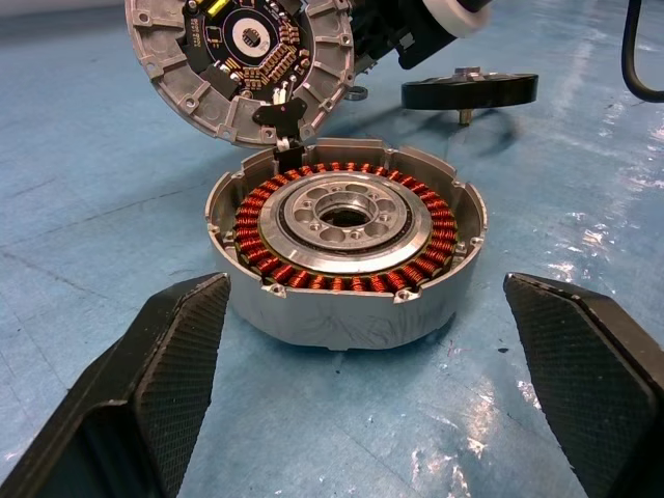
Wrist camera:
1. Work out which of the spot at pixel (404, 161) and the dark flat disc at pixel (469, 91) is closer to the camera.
Comparing the spot at pixel (404, 161) and the dark flat disc at pixel (469, 91), the smaller distance from the camera belongs to the spot at pixel (404, 161).
